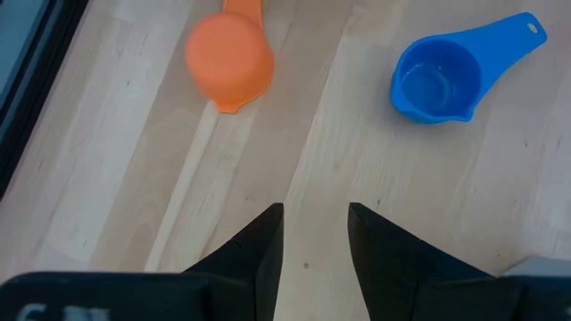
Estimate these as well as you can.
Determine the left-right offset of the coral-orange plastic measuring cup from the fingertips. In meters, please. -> About 0.061 meters left, I think.
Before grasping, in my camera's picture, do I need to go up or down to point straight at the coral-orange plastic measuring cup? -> Up in the wrist-cam view.
